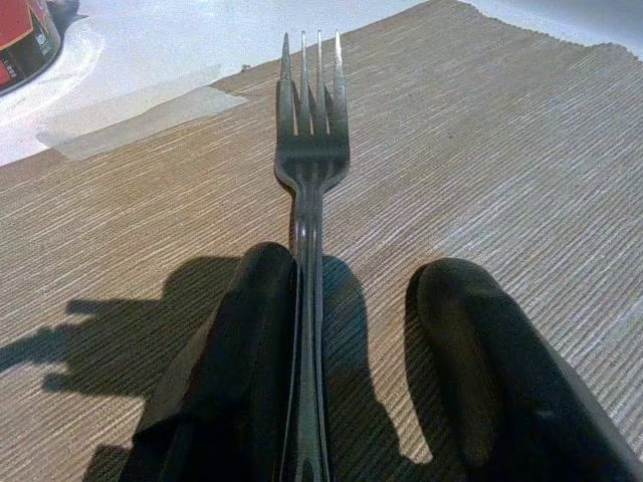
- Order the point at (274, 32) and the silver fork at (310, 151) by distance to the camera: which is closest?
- The silver fork at (310, 151) is the nearer one.
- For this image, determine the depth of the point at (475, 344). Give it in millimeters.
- Close to 71 mm.
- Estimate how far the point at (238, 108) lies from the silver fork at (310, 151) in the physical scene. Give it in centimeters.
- That's roughly 4.0 cm.
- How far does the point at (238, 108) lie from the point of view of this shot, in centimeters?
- Close to 16.0 cm.
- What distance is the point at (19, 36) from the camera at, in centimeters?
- Depth: 17.2 cm.
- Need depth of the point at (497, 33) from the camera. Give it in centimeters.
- It's about 19.2 cm away.
